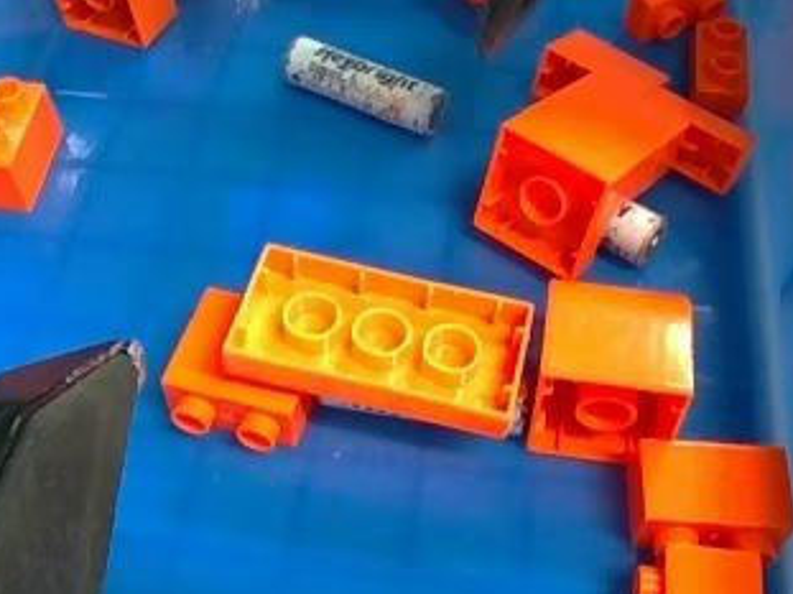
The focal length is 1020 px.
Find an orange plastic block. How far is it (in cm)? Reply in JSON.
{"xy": [373, 337], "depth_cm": 21.0}
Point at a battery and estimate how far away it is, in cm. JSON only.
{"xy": [327, 70], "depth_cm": 26.9}
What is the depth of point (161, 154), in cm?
26.8
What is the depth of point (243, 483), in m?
0.213
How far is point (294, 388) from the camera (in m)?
0.203
